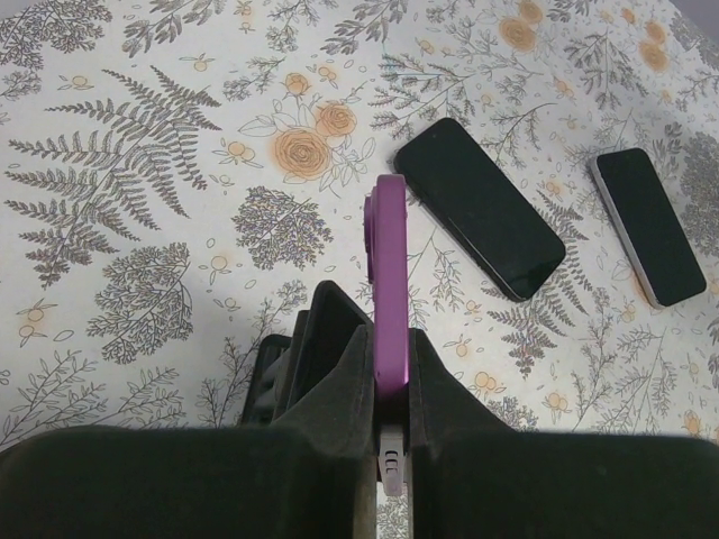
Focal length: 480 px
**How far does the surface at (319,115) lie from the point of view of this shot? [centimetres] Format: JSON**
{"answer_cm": 35.7}

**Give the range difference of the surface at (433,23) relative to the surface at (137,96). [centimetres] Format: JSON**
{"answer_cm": 9.8}

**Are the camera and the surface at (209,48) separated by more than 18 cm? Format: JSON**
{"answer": true}

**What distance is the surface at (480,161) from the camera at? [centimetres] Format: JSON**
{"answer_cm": 37.5}

